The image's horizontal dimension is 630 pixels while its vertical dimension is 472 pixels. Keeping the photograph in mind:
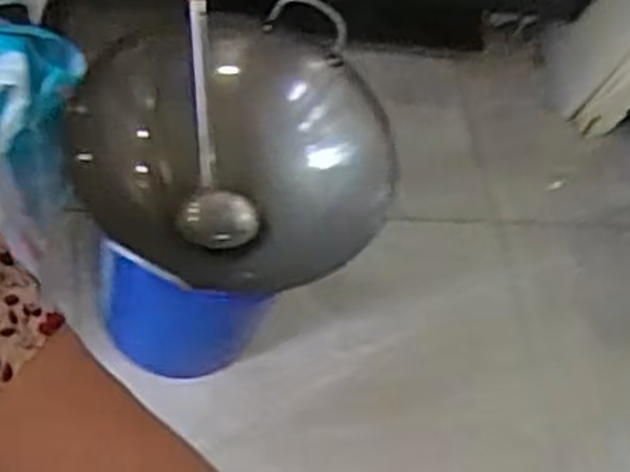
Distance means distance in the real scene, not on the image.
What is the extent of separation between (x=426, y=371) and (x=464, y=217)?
33.1 centimetres

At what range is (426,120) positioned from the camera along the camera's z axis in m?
1.789

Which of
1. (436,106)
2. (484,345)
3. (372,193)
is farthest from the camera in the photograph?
(436,106)

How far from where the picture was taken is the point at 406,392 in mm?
1541

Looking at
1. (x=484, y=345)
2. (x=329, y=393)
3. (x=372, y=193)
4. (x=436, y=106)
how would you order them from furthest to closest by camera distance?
1. (x=436, y=106)
2. (x=484, y=345)
3. (x=329, y=393)
4. (x=372, y=193)

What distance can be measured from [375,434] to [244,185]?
53.8cm

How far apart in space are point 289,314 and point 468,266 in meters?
0.477

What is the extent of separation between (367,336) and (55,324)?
1.161 m

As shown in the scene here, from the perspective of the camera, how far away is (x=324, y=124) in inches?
44.82

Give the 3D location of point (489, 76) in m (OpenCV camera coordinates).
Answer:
(0.355, -0.325, 1.875)

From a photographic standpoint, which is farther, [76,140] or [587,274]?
[587,274]

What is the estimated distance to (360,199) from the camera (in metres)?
1.133

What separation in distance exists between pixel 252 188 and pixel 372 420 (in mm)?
522

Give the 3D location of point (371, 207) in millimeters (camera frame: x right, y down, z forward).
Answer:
(69, -35, 1135)

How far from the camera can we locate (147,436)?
397 mm

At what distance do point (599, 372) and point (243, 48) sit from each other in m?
0.941

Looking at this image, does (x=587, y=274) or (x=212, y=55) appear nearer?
(x=212, y=55)

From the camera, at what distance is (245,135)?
1148mm

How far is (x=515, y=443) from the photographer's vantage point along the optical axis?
61.26 inches

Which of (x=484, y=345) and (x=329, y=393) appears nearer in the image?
(x=329, y=393)

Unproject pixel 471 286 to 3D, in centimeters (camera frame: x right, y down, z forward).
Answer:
(28.7, 9.3, 170.9)

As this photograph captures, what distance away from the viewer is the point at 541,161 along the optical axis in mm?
1874

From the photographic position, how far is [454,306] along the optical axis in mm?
1677
